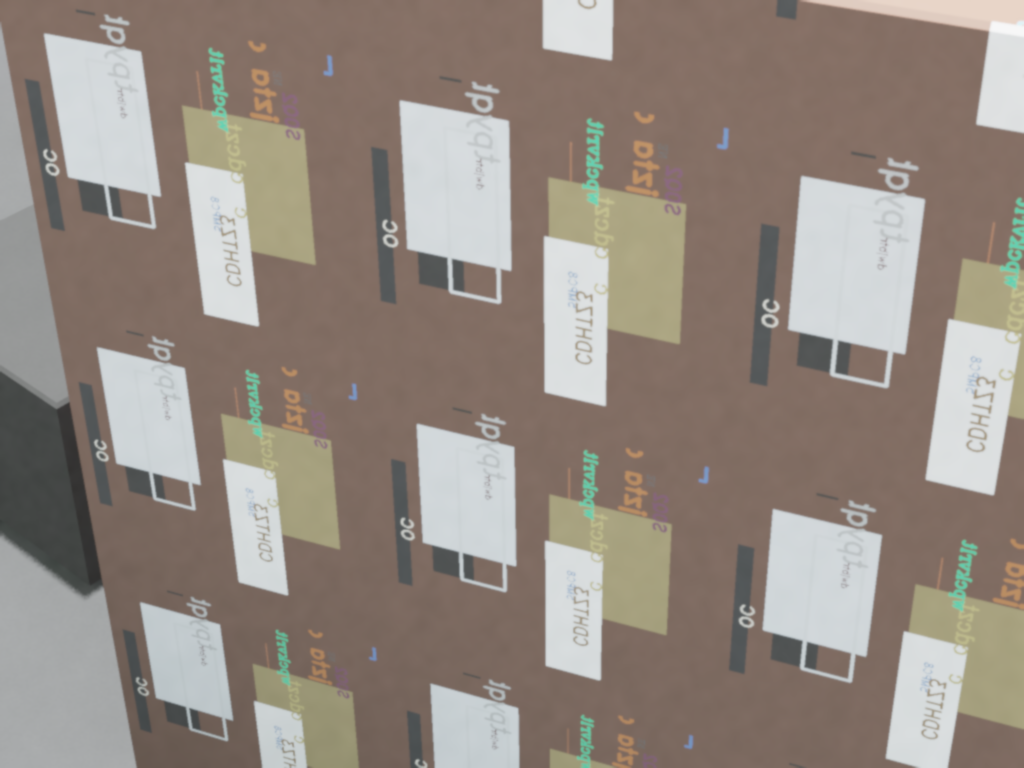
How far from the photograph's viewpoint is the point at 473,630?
33.3 centimetres

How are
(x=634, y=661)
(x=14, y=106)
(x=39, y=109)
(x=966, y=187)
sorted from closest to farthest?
(x=966, y=187)
(x=39, y=109)
(x=634, y=661)
(x=14, y=106)

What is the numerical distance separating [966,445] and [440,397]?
78 millimetres

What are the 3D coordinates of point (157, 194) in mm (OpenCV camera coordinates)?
(-52, -28, 303)

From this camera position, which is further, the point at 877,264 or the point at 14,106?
the point at 14,106

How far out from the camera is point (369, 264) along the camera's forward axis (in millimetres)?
296

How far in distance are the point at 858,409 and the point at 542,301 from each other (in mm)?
46

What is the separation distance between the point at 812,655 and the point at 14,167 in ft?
1.181

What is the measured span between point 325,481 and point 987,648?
105 millimetres

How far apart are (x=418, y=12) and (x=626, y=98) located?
1.17 inches

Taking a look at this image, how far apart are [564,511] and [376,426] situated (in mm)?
32

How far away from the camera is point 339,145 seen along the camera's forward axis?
0.935 feet

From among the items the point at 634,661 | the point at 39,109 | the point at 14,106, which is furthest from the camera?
the point at 14,106

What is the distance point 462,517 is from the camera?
0.318 m

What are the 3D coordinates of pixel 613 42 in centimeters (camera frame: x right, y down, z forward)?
(1.3, -4.3, 25.9)

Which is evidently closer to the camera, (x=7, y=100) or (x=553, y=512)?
(x=553, y=512)

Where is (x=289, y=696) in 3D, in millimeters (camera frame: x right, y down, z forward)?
(-39, 55, 361)

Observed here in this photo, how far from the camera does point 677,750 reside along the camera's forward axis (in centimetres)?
33.1

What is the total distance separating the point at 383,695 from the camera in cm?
35.1

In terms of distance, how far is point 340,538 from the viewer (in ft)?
1.088

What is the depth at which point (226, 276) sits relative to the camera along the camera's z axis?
1.009ft

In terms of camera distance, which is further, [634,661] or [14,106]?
[14,106]

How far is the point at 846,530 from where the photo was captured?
29.1cm
